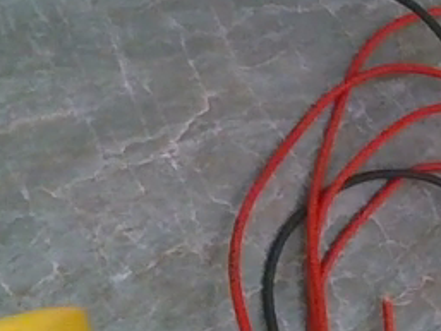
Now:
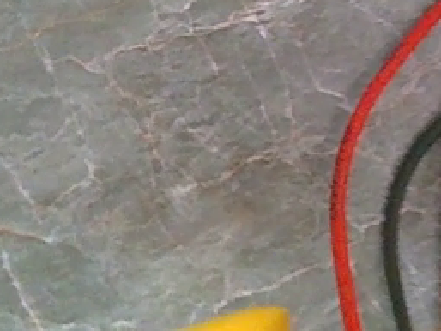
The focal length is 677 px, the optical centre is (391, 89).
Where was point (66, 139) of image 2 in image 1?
[37, 246]
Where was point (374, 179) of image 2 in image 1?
[254, 259]
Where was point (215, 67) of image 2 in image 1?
[142, 189]
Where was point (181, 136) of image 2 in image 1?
[119, 238]
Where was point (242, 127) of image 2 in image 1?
[162, 229]
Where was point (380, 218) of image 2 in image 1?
[259, 287]
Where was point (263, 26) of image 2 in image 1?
[174, 160]
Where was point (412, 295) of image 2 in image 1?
out of view
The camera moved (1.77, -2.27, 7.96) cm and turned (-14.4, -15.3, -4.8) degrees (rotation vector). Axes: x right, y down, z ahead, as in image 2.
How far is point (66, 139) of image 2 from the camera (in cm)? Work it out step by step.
Match in image 1: (37, 246)
Lens distortion: small
Without the rotation = (37, 246) rotated by (14.4, 15.3, 4.8) degrees = (245, 46)
Shift in x = 245 − 66 = 179 px
Pixels from centre = 245 − 391 = -146 px
Depth = (focal length × move right − pixels from centre × move ahead) / shift = (677 × 1.77 − (-146) × 7.96) / 179 = (1198.29 − (-1162.16)) / 179 = 2360.45 / 179 = 13.2 cm
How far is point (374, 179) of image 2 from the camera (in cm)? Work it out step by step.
Match in image 1: (254, 259)
Lens distortion: small
Without the rotation = (254, 259) rotated by (14.4, 15.3, 4.8) degrees = (433, 79)
Shift in y = 79 − 179 = -100 px
Pixels from centre = 79 − 89 = -10 px
Depth = (focal length × move down − pixels from centre × move ahead) / shift = (677 × (-2.27) − (-10) × 7.96) / (-100) = (-1536.79 − (-79.6)) / (-100) = -1457.19 / (-100) = 14.6 cm
